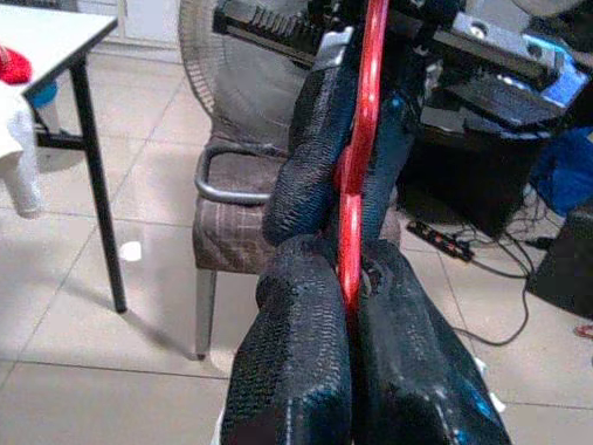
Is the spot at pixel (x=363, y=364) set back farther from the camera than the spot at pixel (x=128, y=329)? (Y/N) N.
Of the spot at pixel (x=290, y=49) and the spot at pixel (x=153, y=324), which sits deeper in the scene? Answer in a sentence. Depth comparison of the spot at pixel (x=290, y=49) and the spot at pixel (x=153, y=324): the farther is the spot at pixel (x=153, y=324).
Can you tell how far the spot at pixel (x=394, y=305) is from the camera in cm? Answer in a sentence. The depth of the spot at pixel (x=394, y=305) is 6.9 cm.
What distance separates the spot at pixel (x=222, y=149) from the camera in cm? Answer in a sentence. From the lens, the spot at pixel (x=222, y=149) is about 107.5 cm away.
